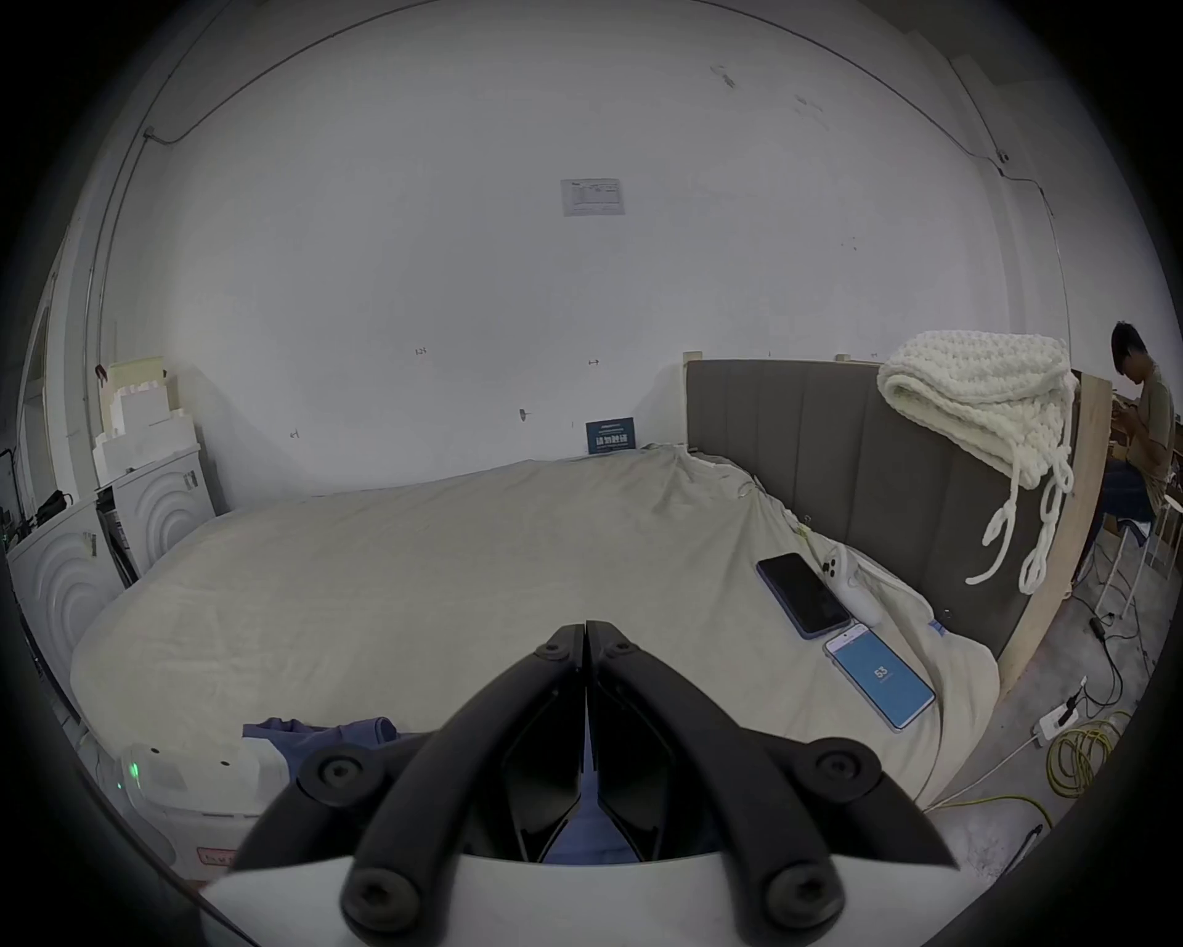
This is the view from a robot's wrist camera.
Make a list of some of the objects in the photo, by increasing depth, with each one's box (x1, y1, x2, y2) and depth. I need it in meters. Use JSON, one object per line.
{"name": "smartphone", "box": [756, 553, 853, 640], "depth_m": 0.381}
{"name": "dark blue sign", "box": [586, 417, 636, 454], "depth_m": 1.287}

